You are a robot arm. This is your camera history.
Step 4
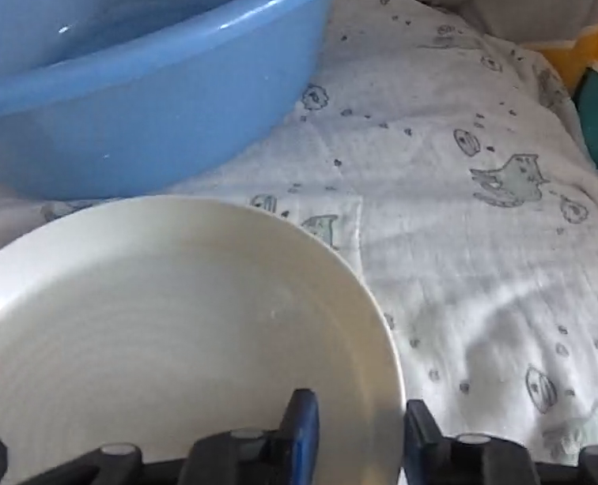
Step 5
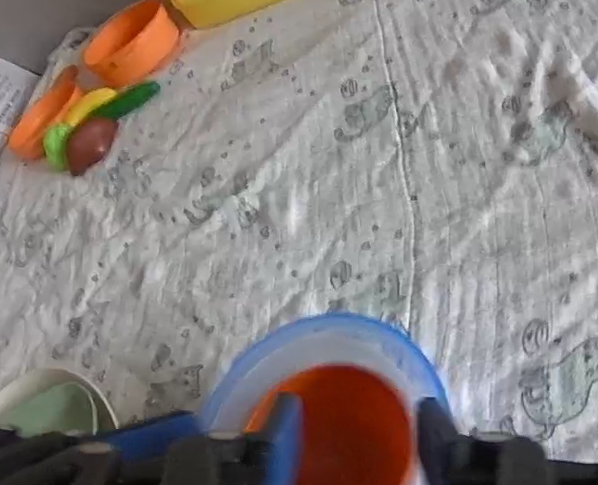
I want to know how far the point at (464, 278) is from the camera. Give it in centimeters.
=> about 24.7 cm
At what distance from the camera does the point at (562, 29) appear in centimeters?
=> about 30.3 cm
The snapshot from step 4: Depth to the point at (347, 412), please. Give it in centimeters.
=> about 15.3 cm
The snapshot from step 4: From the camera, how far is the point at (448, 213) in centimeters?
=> about 23.6 cm
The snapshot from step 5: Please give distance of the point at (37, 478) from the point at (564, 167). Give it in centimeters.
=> about 25.0 cm
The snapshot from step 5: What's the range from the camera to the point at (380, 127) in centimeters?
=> about 32.7 cm
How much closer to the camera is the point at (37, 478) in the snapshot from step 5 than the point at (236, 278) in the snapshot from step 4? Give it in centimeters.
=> 11.3 cm
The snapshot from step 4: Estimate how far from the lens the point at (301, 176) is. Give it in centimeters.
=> about 25.9 cm
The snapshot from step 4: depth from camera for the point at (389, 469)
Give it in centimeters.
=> about 13.3 cm
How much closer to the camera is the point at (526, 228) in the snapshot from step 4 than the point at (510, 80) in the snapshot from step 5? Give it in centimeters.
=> 7.2 cm
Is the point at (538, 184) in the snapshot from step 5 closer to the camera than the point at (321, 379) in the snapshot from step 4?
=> no
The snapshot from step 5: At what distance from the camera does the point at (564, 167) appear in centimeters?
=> about 25.4 cm
